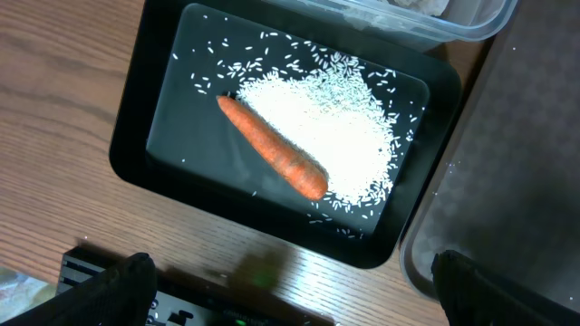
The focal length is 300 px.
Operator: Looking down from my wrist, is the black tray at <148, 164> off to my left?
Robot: Yes.
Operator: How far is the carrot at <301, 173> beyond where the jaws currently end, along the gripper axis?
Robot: About 16.5 centimeters along the axis.
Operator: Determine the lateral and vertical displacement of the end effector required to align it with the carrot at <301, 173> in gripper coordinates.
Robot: The in-plane displacement from the gripper axis to the carrot at <301, 173> amounts to 0.9 centimeters to the right and 5.3 centimeters down.
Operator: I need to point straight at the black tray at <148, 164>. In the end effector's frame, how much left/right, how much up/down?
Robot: Move 14.9 centimeters to the left and 6.2 centimeters down.
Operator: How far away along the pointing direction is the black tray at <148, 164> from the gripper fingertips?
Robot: 20.2 centimeters or so.
